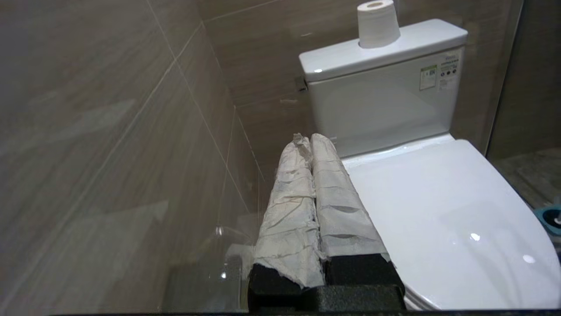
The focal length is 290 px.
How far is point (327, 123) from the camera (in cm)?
82.4
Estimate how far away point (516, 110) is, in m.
1.09
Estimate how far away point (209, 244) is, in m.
0.58
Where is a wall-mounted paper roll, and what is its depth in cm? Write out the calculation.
Pixel: (378, 27)
Edge pixels: (358, 27), (396, 19)
Apparent size = √((396 - 358)² + (27 - 19)²) = 39 px
Physical size ≈ 9.7 cm
Depth = focal length × physical size / apparent size = 290 × 9.7 / 39 = 72.1 cm
